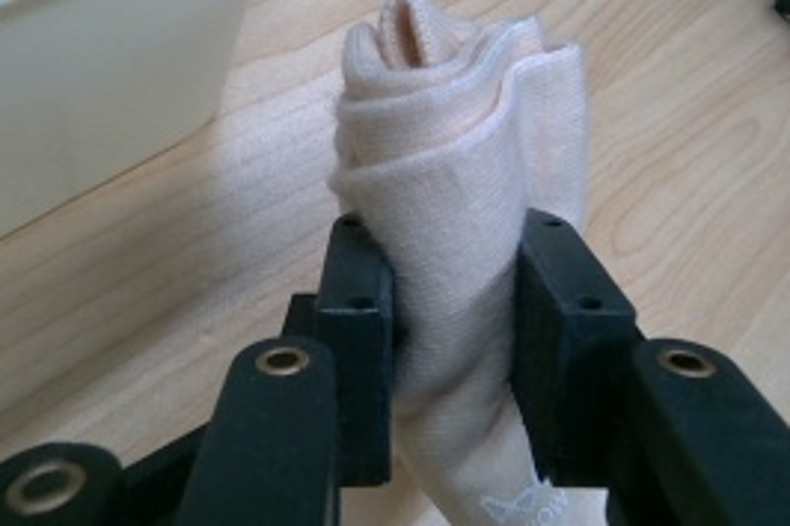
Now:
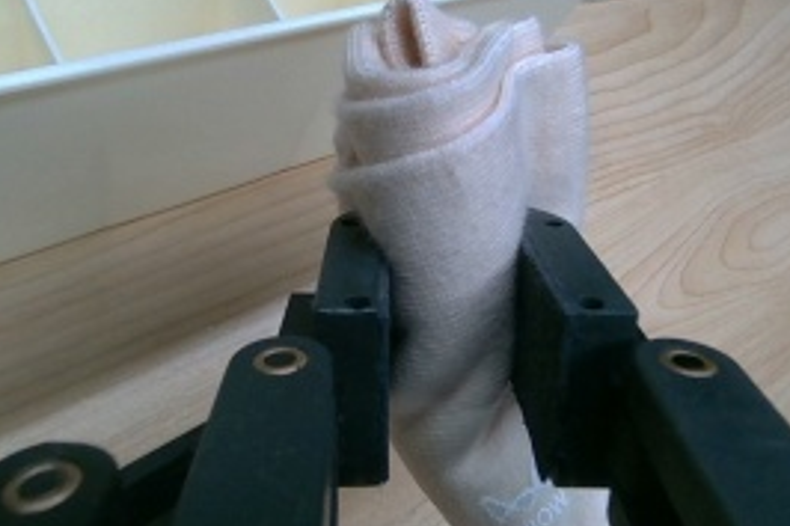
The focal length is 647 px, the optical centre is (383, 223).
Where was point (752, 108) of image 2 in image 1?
[612, 42]
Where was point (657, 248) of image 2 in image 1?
hidden
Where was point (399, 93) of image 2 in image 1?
moved
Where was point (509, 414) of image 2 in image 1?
moved
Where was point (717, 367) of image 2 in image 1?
on the gripper
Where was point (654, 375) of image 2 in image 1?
on the gripper
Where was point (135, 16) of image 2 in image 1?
out of view
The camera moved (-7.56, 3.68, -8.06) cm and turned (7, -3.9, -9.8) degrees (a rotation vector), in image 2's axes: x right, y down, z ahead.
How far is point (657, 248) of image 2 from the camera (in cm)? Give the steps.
In image 1: hidden, so can't triangulate
Depth ≈ 25.6 cm
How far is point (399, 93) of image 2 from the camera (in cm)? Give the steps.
In image 1: it moved, so can't triangulate
Depth ≈ 8.6 cm
